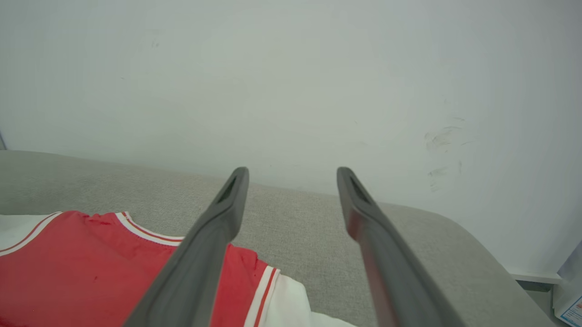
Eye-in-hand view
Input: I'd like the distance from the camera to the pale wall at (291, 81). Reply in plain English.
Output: The pale wall at (291, 81) has a depth from the camera of 53.9 cm.
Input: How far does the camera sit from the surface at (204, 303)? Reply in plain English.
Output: The camera sees the surface at (204, 303) at a depth of 6.2 cm.
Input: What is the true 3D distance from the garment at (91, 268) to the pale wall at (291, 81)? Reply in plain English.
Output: distance from the garment at (91, 268) to the pale wall at (291, 81) is roughly 49.0 cm
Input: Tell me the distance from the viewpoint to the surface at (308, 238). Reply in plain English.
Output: Relative to the camera, the surface at (308, 238) sits at a depth of 31.5 cm.
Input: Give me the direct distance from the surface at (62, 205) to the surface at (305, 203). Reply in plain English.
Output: Measured point to point, the surface at (62, 205) and the surface at (305, 203) are 37.7 cm apart.
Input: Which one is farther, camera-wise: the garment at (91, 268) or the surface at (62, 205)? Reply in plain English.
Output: In terms of distance to the camera, between the garment at (91, 268) and the surface at (62, 205) the larger belongs to the surface at (62, 205).
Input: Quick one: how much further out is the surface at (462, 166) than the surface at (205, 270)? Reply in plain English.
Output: How much farther the surface at (462, 166) is than the surface at (205, 270) from the camera: 49.8 cm.
